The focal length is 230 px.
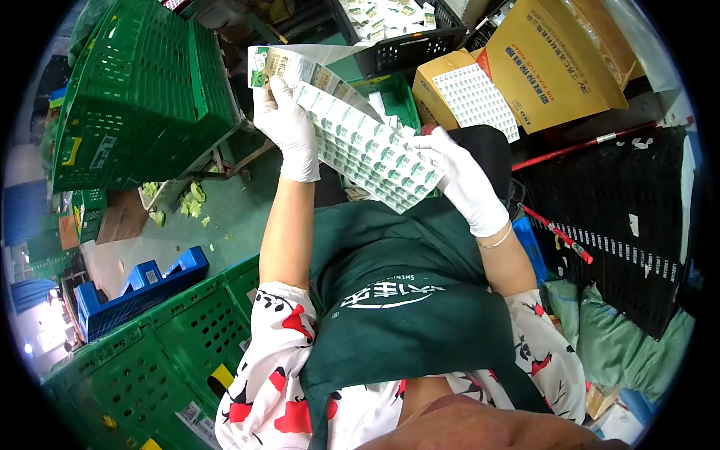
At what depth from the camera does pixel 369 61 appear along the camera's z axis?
63.7 cm

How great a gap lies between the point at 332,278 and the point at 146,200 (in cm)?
147.6

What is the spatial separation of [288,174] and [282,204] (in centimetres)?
4.2

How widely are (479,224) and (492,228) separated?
2.0cm

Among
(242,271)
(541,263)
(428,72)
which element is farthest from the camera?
(541,263)

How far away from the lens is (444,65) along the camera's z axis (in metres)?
0.620

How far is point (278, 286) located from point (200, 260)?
4.275 ft

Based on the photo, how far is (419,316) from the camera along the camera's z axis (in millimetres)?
240

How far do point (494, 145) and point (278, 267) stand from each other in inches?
18.37

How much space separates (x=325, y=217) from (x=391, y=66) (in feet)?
1.999

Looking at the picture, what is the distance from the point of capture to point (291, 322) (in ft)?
0.882

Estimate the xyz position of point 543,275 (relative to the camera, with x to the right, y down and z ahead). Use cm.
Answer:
(92.9, 25.5, 83.8)

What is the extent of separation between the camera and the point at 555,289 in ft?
2.501

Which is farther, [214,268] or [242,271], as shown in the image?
[214,268]

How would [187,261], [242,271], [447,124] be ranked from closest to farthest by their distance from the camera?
[242,271] < [447,124] < [187,261]

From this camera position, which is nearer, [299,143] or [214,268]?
[299,143]

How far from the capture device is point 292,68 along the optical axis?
0.757 ft

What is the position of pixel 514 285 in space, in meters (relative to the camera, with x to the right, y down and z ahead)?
(0.243, 0.095, 0.285)

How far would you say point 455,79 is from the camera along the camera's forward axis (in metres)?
0.622

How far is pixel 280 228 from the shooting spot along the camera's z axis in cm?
31.6

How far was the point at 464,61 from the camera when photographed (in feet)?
1.987

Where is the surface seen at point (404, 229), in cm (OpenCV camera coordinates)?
(10.6, 1.4, 49.4)

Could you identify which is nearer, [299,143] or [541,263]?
[299,143]
